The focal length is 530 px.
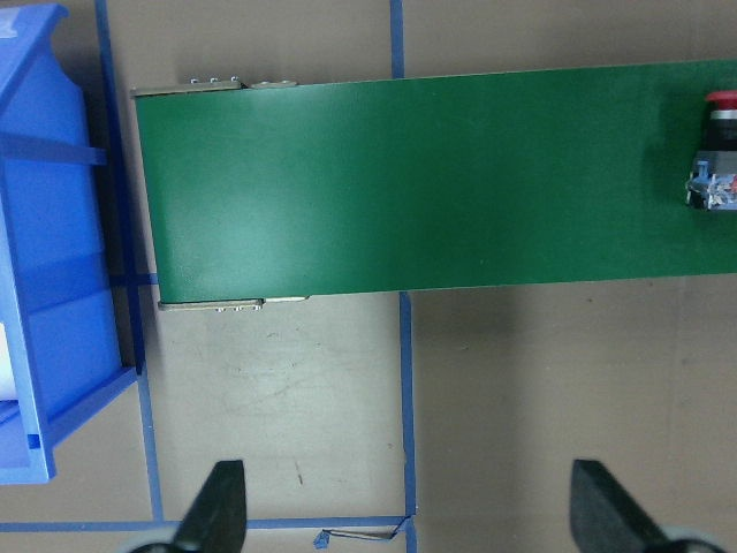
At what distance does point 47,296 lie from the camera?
37.8cm

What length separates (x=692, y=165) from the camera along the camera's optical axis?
1.233 feet

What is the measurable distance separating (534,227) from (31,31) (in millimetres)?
381

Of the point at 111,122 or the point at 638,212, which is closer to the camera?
the point at 638,212

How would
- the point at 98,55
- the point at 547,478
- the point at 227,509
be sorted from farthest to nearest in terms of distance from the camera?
the point at 547,478, the point at 98,55, the point at 227,509

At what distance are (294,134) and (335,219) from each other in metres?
0.07

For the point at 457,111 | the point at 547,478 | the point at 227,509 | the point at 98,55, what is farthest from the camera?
the point at 547,478

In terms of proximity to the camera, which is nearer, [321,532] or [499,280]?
[499,280]

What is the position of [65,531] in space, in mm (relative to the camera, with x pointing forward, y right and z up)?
(513, -296, -244)

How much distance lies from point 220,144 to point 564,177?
0.810ft

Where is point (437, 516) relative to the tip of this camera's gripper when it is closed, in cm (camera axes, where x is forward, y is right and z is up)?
(34.1, 4.9, -16.6)

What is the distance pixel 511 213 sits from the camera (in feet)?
1.26

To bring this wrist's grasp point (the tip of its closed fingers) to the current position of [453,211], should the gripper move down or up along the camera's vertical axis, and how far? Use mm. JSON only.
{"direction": "up", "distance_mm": 106}

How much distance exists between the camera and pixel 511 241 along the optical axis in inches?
15.29

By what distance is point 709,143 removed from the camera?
0.37m

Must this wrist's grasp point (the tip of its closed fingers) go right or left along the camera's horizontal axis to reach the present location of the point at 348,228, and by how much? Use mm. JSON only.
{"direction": "left", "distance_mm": 29}

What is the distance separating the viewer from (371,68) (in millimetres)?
436

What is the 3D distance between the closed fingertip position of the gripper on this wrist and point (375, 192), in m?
0.26

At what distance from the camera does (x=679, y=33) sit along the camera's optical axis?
42.6 centimetres

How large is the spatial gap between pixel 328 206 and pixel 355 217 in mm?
21

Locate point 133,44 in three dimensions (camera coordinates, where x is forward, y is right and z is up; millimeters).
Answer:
(438, -196, 193)

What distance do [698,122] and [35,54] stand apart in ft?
1.51

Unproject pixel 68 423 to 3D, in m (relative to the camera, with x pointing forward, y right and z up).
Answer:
(0.378, -0.215, -0.103)

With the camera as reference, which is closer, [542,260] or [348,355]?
[542,260]

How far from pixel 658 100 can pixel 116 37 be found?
420 mm

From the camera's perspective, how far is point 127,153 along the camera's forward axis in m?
0.45

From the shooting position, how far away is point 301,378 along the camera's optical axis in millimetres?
482
